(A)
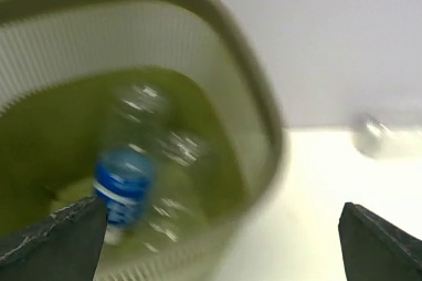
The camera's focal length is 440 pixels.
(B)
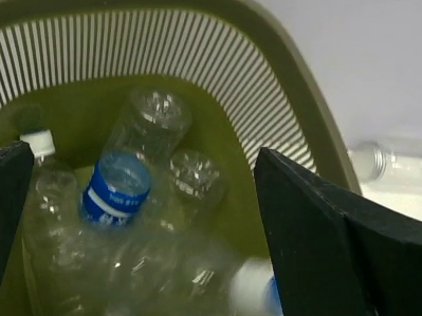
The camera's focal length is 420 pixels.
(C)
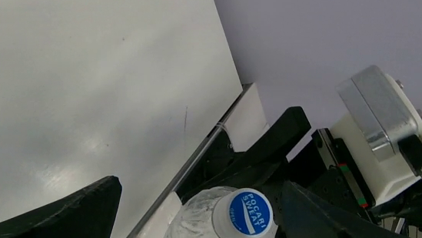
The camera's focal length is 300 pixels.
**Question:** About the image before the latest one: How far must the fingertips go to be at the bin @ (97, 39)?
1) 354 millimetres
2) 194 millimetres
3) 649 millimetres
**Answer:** 2

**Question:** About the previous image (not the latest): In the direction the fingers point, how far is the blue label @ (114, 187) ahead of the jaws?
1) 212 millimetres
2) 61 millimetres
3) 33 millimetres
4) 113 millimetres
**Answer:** 4

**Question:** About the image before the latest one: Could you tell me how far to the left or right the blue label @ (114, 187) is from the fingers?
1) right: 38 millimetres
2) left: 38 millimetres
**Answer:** 2

